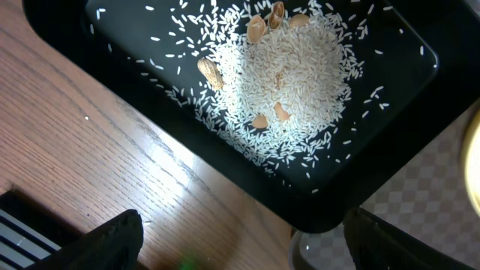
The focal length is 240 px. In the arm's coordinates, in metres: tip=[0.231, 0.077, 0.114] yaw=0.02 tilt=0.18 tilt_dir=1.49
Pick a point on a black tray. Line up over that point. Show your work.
Black tray: pixel (432, 92)
Spot straight below the gripper: (238, 135)
Gap right in the picture: about 0.157 m
Gap up in the picture: about 0.040 m
Picture right, in the arm's axes = (cos(yaw), sin(yaw)) = (cos(0.02), sin(0.02)) = (1.000, 0.020)
Picture up, in the arm's axes = (-sin(yaw), cos(yaw)) = (-0.020, 1.000)
Move = gap right * picture right + gap up * picture up = 0.157 * (1.000, 0.020) + 0.040 * (-0.020, 1.000) = (0.156, 0.043) m
Goal = tip + move = (0.231, 0.077) + (0.156, 0.043) = (0.387, 0.120) m
Distance to move = sqrt(0.156^2 + 0.043^2) = 0.162 m
Lined up before moving (within 0.02 m)? 0.162 >= 0.02, so no
